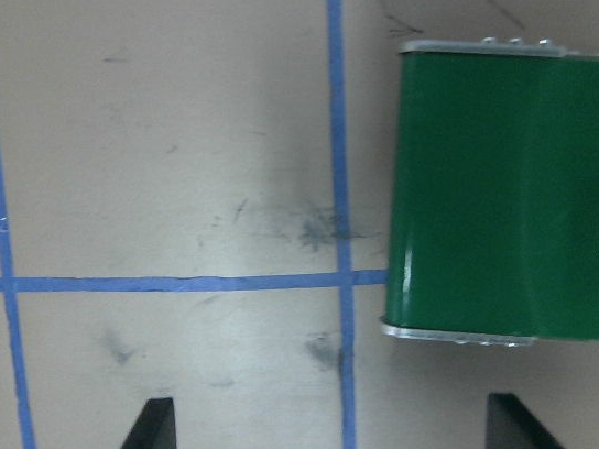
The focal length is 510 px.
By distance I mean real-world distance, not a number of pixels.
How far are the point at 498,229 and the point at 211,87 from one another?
203 mm

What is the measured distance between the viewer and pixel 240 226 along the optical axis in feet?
1.166

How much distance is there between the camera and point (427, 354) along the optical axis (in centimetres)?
36.4

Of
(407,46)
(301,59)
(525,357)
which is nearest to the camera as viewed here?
(407,46)

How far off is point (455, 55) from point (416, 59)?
0.020m

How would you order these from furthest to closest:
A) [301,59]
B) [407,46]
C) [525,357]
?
[525,357], [301,59], [407,46]

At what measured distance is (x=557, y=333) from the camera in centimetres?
28.9

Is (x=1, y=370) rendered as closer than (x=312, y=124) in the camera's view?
No

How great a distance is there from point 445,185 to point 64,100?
25.9 cm

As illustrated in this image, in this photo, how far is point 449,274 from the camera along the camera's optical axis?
28.6 cm

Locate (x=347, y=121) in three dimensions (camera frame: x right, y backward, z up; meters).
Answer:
(0.032, -0.342, 0.069)

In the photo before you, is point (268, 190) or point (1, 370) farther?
point (1, 370)

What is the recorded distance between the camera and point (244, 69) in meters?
0.340

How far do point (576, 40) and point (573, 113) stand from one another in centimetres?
8.9

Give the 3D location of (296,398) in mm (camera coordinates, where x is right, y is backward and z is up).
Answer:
(-2, -372, -127)

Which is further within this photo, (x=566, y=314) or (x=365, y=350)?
(x=365, y=350)

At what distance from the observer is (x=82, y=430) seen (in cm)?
38.1

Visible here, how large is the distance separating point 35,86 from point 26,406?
23.6cm

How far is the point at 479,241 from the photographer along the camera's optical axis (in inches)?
11.18

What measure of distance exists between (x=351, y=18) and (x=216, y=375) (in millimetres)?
266

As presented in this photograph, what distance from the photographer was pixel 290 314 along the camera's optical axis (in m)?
0.363

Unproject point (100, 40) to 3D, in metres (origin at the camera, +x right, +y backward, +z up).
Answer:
(-0.134, -0.340, 0.125)

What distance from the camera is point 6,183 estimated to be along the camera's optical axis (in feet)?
1.168
